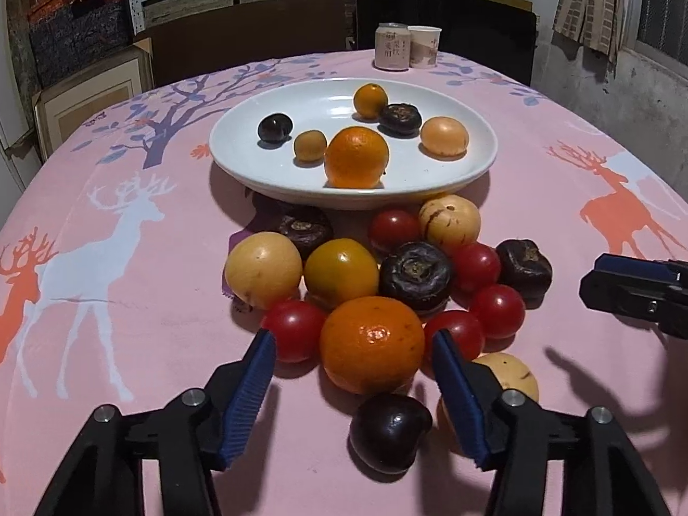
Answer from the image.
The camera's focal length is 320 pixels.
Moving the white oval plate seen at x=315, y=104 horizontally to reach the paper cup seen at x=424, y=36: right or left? right
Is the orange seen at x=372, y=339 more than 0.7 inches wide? Yep
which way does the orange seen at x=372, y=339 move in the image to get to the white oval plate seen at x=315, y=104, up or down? up
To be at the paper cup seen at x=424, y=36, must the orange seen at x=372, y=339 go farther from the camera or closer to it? farther
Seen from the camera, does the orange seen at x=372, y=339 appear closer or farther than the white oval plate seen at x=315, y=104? closer
